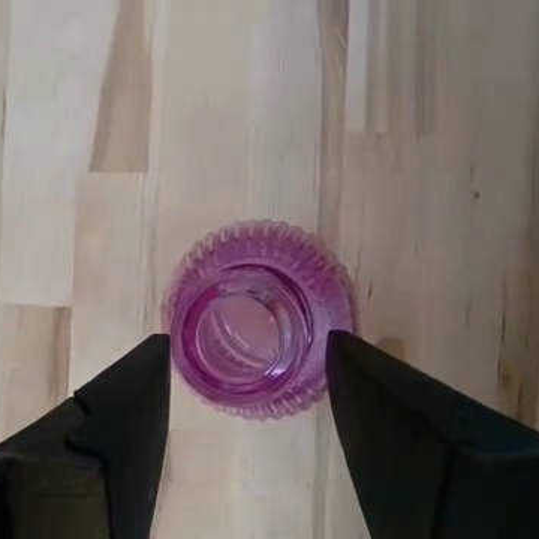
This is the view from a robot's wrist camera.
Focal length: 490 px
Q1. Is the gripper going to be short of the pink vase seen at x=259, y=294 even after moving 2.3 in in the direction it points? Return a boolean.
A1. false

